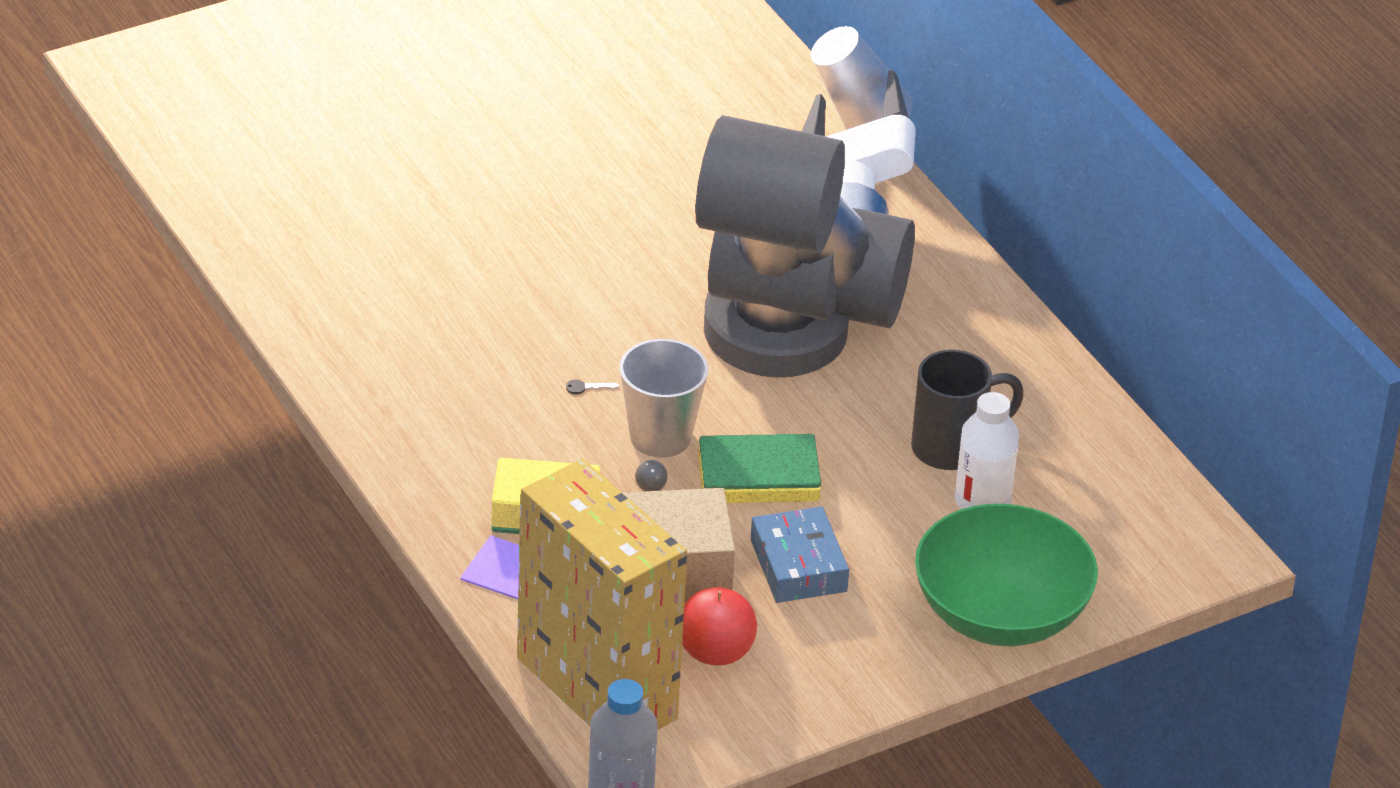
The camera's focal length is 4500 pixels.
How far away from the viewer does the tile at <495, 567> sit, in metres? 4.11 m
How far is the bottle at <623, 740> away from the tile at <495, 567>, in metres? 0.34 m
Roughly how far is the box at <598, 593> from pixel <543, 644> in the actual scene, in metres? 0.14 m
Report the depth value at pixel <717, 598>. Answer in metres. 4.00 m
